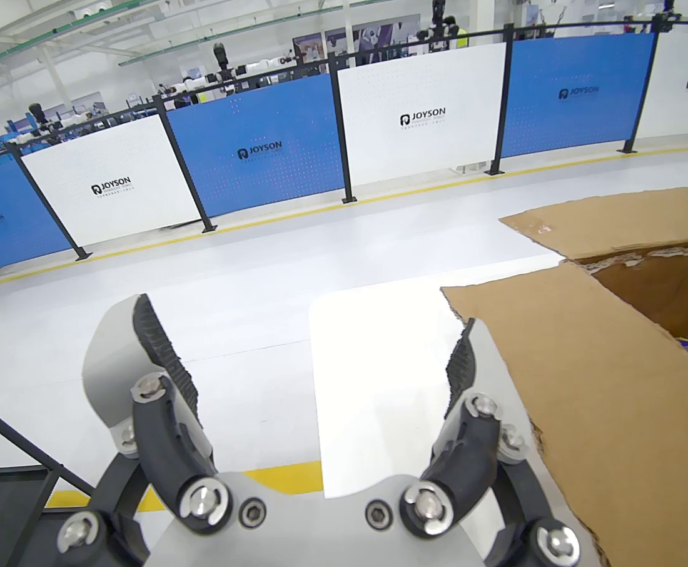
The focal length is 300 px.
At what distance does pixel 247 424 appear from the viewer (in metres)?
1.086

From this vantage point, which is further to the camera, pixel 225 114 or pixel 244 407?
pixel 225 114

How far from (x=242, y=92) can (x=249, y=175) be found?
63.5 centimetres

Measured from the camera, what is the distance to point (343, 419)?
345mm

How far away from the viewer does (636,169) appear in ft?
9.414

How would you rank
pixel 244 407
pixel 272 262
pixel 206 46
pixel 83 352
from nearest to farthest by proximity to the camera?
pixel 244 407 → pixel 83 352 → pixel 272 262 → pixel 206 46

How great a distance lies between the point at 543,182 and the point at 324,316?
9.987 ft

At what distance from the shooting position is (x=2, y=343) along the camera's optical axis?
5.444ft

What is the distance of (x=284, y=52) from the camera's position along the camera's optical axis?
6683 millimetres

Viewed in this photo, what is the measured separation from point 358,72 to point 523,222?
8.650 feet

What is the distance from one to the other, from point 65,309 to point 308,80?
253.8cm

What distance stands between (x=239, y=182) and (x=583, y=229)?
2.828 m

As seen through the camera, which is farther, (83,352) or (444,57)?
(444,57)

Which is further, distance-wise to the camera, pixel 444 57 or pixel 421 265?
pixel 444 57

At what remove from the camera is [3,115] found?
17.107 ft

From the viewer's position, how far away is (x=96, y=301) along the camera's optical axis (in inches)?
77.25

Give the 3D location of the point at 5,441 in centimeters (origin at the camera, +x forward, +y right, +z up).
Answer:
(105.1, -151.1, -69.7)

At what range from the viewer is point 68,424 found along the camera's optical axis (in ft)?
3.686

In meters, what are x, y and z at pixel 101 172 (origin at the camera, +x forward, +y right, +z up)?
(2.469, -2.155, 1.003)

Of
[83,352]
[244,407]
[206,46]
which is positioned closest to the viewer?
[244,407]

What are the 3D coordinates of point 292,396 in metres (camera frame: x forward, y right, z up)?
(1.178, -0.208, -0.461)

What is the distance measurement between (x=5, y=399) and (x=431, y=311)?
2.124 metres

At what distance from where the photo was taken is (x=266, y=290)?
1.835 m
